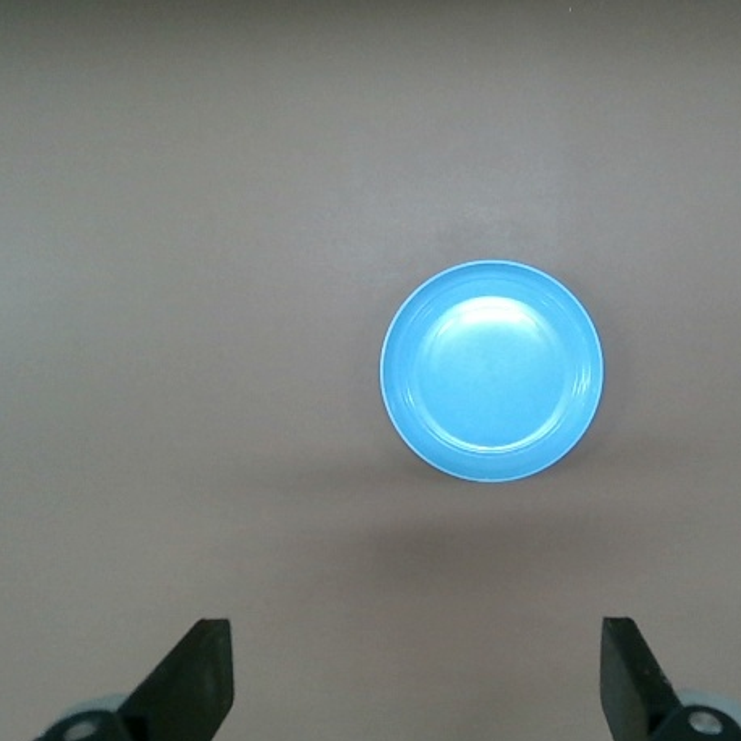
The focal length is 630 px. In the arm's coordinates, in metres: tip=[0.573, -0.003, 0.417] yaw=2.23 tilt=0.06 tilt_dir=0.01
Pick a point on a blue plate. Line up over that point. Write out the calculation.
Blue plate: pixel (491, 355)
Going straight down, the gripper lands at: (463, 401)
Gap right in the image ≈ 0.025 m
Gap up in the image ≈ 0.042 m
Image right, in the arm's axes = (cos(yaw), sin(yaw)) = (cos(2.23), sin(2.23)) = (-0.612, 0.790)
Image up, in the arm's axes = (-sin(yaw), cos(yaw)) = (-0.790, -0.612)
Move = gap right * image right + gap up * image up = 0.025 * (-0.612, 0.790) + 0.042 * (-0.790, -0.612) = (-0.048, -0.006) m
Target = tip + move = (0.573, -0.003) + (-0.048, -0.006) = (0.525, -0.009) m
Distance to move = sqrt((-0.048)^2 + (-0.006)^2) = 0.048 m
Already lined up (within 0.02 m)? 0.048 >= 0.02, so no
